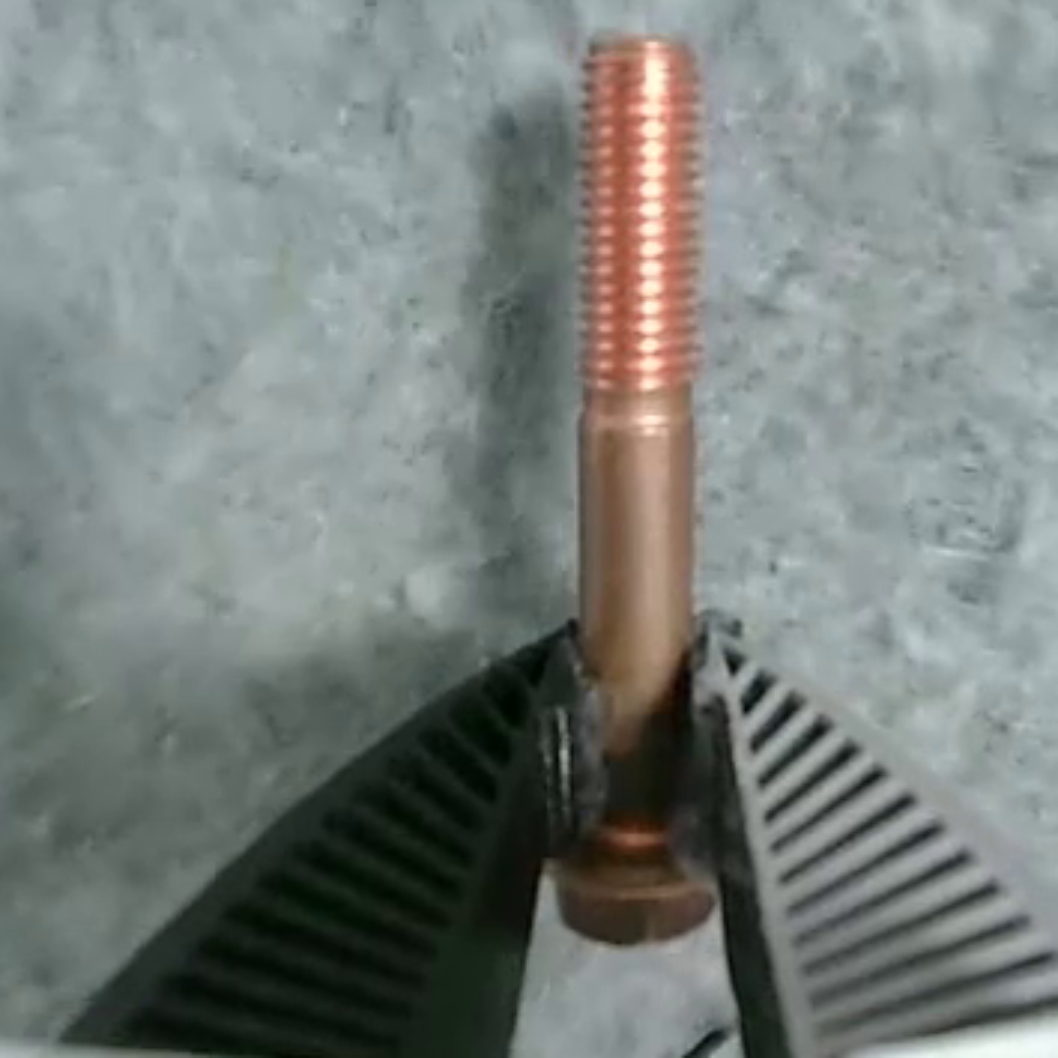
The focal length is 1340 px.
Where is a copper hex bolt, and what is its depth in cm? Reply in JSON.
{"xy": [626, 892], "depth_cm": 11.7}
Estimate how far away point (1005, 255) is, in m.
0.13
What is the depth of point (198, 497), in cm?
14.1
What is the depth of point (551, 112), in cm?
12.4
